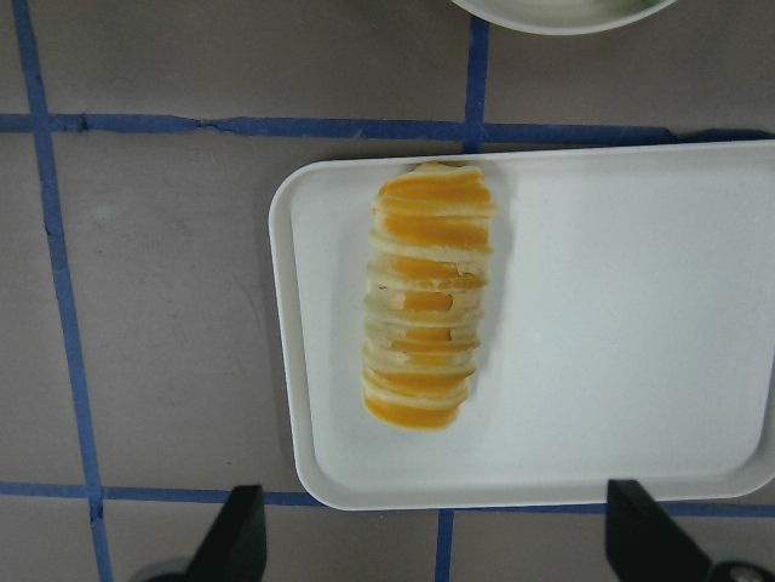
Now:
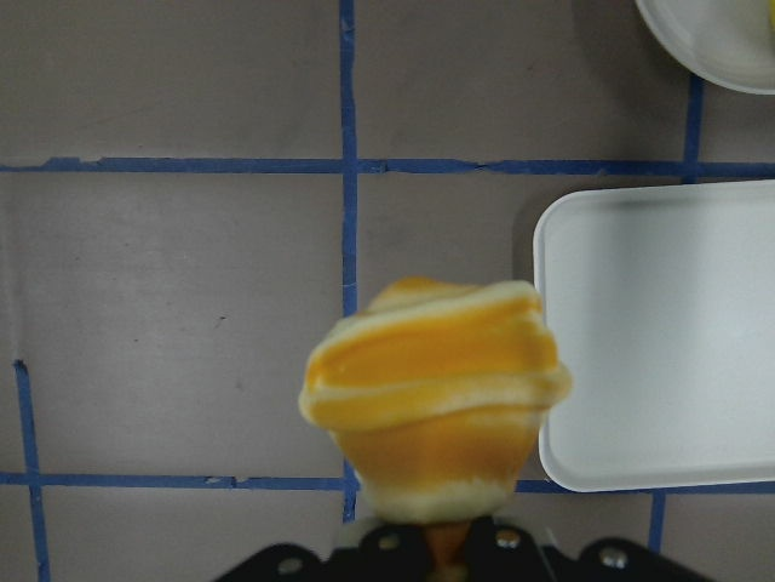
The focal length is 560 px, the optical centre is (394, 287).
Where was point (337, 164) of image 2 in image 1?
[23, 120]
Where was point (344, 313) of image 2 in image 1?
[59, 306]
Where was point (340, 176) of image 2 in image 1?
[30, 136]
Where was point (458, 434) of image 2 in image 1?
out of view
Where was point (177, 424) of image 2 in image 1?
out of view
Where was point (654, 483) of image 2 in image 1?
[438, 502]
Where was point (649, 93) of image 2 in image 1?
[417, 31]
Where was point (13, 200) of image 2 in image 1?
out of view
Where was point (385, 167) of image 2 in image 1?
[84, 125]
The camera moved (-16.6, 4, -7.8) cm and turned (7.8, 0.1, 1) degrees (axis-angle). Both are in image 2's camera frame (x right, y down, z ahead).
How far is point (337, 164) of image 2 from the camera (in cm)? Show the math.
In image 1: (23, 120)
Lens distortion: small
With the camera's turn undone = (23, 120) rotated by (-7.8, -0.1, -1) degrees = (30, 206)
Disparity in x = 30 - 337 = -307 px
Pixels from centre = 30 - 394 = -364 px
Depth = (focal length * move right - pixels from centre * move ahead) / disparity = (560 * (-16.6) - (-364) * (-7.8)) / (-307) = (-9296 - 2839.2) / (-307) = -12135.2 / (-307) = 39.5 cm
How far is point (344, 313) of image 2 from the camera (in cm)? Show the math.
In image 1: (59, 306)
Lens distortion: small
With the camera's turn undone = (59, 306) rotated by (-7.8, -0.1, -1) degrees = (54, 389)
Disparity in x = 54 - 344 = -290 px
Pixels from centre = 54 - 394 = -340 px
Depth = (focal length * move right - pixels from centre * move ahead) / disparity = (560 * (-16.6) - (-340) * (-7.8)) / (-290) = (-9296 - 2652) / (-290) = -11948 / (-290) = 41.2 cm
